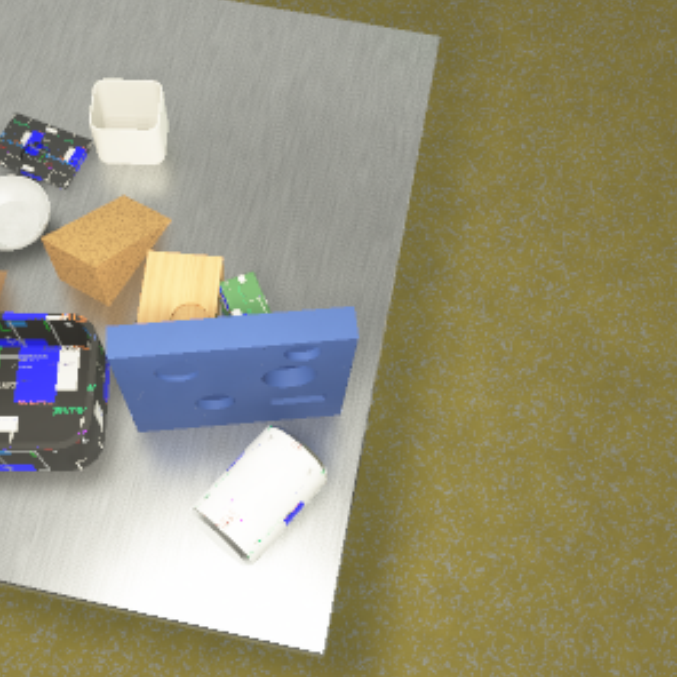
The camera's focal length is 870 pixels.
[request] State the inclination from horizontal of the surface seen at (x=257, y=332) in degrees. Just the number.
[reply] 1
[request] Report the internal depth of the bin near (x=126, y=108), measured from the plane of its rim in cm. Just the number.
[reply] 5.4
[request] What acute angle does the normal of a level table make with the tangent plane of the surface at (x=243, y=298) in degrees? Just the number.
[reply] 89
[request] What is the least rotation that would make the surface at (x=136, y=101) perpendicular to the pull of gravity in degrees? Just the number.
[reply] 90
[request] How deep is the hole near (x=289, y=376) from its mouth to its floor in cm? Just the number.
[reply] 1.7
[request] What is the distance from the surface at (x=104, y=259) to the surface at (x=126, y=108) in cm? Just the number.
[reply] 23.3
